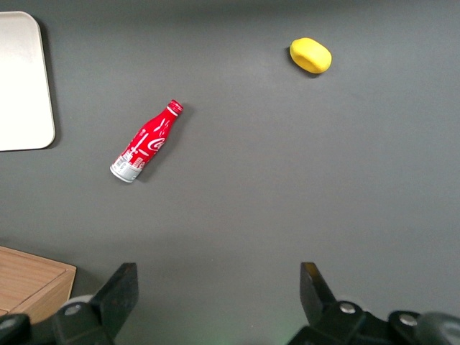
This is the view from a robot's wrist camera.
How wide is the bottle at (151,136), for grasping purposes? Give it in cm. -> 5 cm
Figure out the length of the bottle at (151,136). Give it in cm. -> 19 cm
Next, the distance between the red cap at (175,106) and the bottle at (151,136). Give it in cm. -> 8 cm
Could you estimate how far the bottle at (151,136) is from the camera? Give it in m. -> 0.53 m
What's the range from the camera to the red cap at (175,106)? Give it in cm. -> 54 cm
